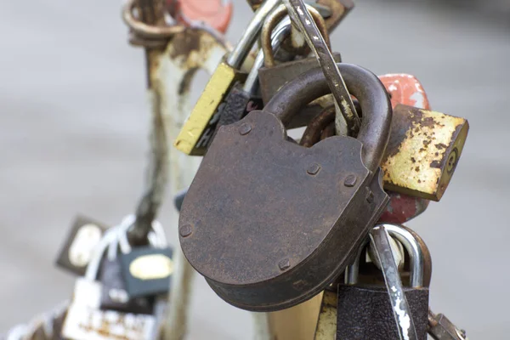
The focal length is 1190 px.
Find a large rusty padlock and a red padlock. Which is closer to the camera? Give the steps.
Large rusty padlock: at (281, 200), depth: about 60.1 cm
Red padlock: at (418, 99), depth: about 68.9 cm
Compare the depths: 60.1 < 68.9
Closer: large rusty padlock
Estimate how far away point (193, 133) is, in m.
0.730
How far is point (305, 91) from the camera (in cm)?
64.5
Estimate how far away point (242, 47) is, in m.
0.720
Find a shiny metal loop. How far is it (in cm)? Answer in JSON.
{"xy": [261, 56], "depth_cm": 70.6}
